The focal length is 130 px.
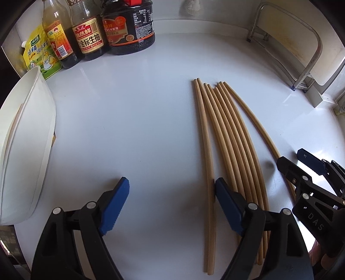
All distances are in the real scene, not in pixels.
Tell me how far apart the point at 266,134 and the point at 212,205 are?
0.360 feet

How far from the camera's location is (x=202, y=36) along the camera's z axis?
243mm

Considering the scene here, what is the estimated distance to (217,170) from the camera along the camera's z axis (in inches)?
4.91

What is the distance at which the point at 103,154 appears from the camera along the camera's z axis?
0.129 metres

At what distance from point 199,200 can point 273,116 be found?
163 mm

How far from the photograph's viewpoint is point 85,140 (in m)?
0.135

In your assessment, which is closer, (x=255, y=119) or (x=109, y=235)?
(x=109, y=235)

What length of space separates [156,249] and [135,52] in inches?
11.94

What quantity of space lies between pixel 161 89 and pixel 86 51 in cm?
21.0

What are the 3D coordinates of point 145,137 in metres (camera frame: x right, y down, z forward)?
(-0.028, -0.007, 0.137)

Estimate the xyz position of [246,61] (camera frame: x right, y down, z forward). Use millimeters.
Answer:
(156, -175, 205)

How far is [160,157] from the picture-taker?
0.129 metres

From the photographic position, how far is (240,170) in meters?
0.121

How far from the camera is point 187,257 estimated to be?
9.1 cm

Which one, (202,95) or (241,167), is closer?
(241,167)

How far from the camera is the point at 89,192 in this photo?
0.372 ft
